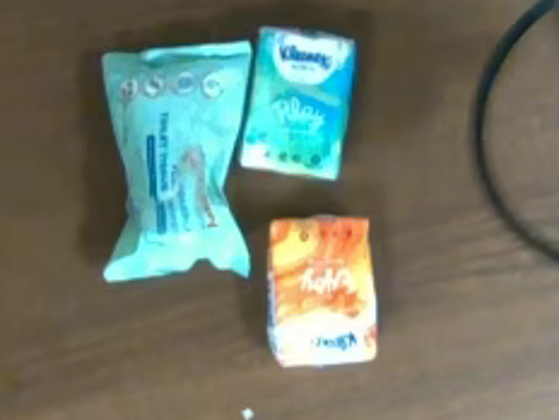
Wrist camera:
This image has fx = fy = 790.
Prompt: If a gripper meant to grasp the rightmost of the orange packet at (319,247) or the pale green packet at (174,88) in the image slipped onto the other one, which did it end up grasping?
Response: the pale green packet

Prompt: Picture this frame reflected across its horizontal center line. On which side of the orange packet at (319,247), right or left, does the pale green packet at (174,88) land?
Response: left

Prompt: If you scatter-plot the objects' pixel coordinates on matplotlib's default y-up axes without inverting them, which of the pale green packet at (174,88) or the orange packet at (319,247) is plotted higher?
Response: the orange packet

